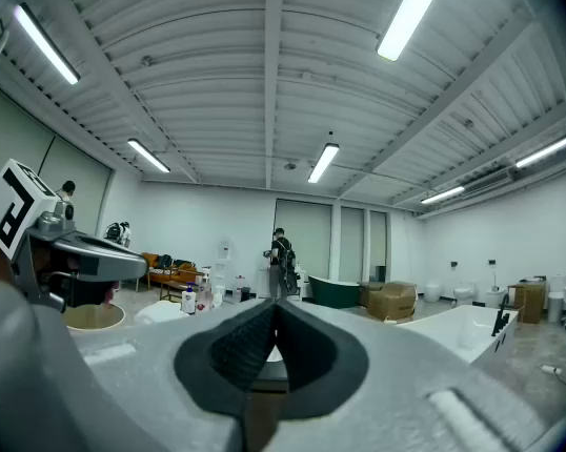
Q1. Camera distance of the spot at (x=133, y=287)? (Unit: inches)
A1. 95.4 inches

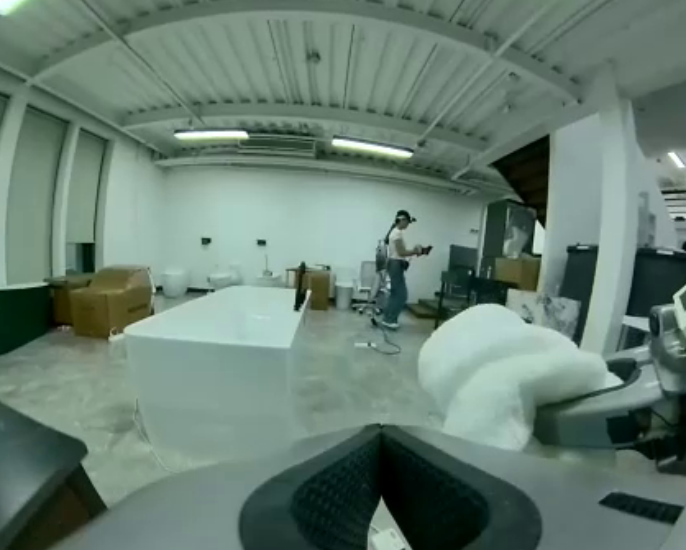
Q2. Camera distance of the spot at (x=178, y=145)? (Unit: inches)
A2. 168.2 inches

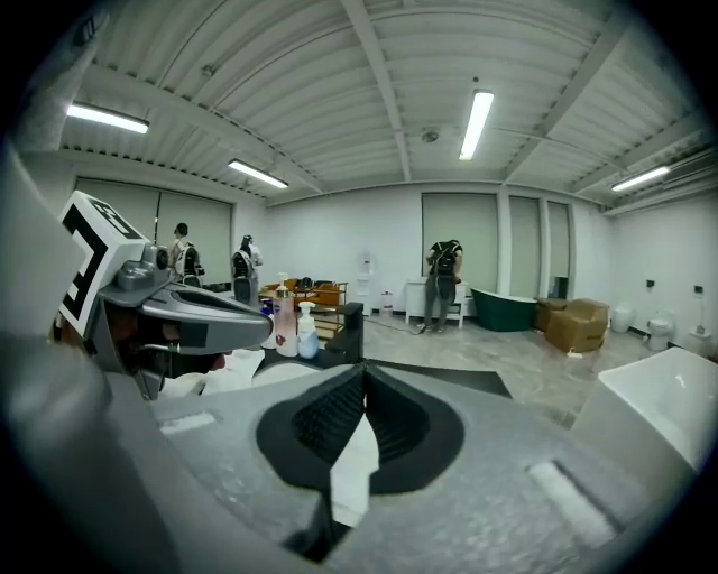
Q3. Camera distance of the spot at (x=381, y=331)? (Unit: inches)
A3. 103.9 inches

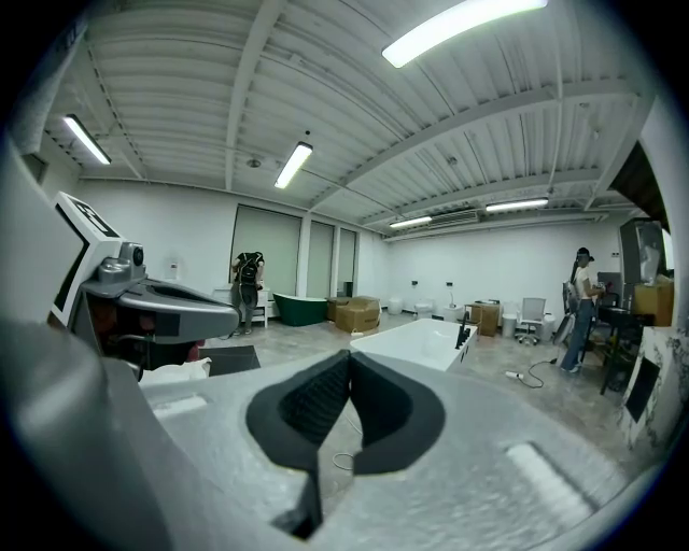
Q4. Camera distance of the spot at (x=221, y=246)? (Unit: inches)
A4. 112.4 inches

